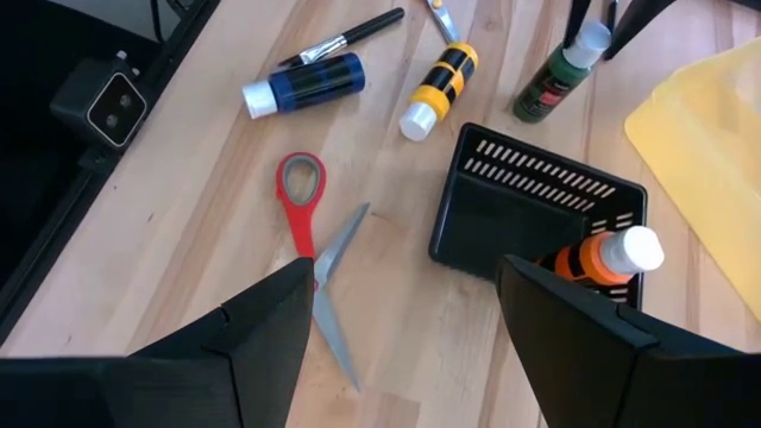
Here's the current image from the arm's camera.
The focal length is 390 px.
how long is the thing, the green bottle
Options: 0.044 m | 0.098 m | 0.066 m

0.098 m

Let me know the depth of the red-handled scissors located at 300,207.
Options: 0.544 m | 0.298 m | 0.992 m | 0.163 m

0.298 m

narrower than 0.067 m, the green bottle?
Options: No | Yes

Yes

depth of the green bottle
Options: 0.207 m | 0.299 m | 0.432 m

0.299 m

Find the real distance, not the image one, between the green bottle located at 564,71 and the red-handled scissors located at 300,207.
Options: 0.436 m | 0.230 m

0.230 m

